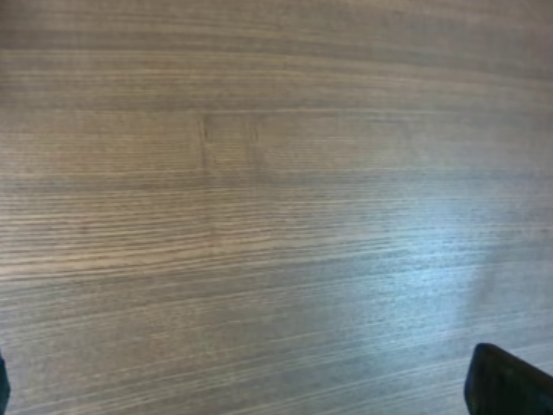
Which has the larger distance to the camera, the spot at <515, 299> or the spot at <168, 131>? The spot at <515, 299> is the more distant one.
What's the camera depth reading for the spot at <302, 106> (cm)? That's 34.7 centimeters.
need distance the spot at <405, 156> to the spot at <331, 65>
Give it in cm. ~9.0 centimeters
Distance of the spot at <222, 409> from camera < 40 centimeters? Yes.
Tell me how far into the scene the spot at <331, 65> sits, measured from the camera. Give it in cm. 36.8 centimeters, roughly.
